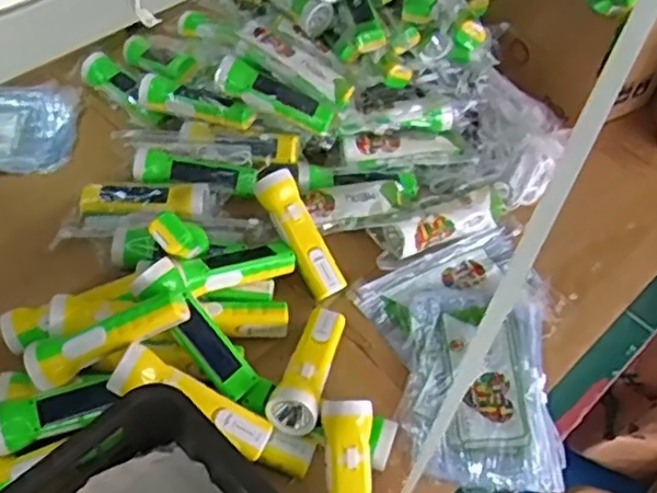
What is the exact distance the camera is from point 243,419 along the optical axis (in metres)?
0.705

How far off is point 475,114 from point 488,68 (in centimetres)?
7.4

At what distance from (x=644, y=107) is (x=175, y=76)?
70.6 cm

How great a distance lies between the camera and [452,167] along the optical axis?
40.54 inches

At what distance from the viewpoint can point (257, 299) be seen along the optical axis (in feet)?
2.770

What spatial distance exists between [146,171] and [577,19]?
67.7 centimetres

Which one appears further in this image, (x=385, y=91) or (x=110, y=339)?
(x=385, y=91)

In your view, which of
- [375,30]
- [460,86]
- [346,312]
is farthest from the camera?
[460,86]

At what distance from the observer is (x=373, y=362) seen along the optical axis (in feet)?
2.801

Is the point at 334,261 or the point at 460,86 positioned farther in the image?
the point at 460,86

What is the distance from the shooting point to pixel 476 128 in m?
1.078

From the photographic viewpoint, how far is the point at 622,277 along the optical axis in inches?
36.62

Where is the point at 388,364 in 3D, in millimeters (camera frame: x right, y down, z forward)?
(71, 142, 856)

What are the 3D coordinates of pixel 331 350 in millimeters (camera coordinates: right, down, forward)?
(3, 116, 795)

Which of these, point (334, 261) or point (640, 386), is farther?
point (640, 386)

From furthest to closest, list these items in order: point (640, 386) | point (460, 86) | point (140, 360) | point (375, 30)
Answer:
1. point (640, 386)
2. point (460, 86)
3. point (375, 30)
4. point (140, 360)

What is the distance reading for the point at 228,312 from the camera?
2.719ft

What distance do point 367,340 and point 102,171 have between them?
44.2 cm

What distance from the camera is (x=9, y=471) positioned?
679 mm

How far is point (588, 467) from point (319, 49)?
1.040 m

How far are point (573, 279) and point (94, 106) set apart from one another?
0.749 m

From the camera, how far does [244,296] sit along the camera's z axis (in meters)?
0.849

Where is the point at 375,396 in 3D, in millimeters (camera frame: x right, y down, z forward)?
(54, 174, 828)
